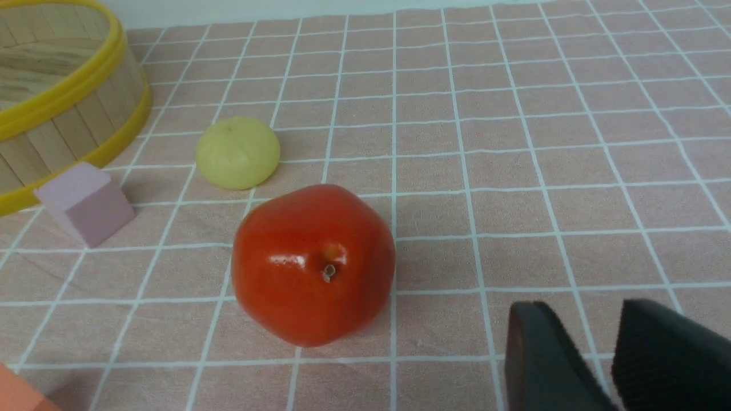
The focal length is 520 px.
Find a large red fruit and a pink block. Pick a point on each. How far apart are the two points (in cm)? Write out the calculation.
Large red fruit: pixel (313, 263), depth ≈ 21.7 cm
Pink block: pixel (82, 197), depth ≈ 30.8 cm
Offset across the image ≈ 15.0 cm
Depth offset = 30.8 − 21.7 = 9.1 cm
Total distance = √(offset across the image² + depth offset²) = √(15.0² + 9.1²) = 17.5 cm
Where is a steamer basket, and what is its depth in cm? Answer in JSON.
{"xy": [75, 89], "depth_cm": 35.2}
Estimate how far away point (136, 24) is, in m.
0.564
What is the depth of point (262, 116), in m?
0.421
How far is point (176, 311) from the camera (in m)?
0.290
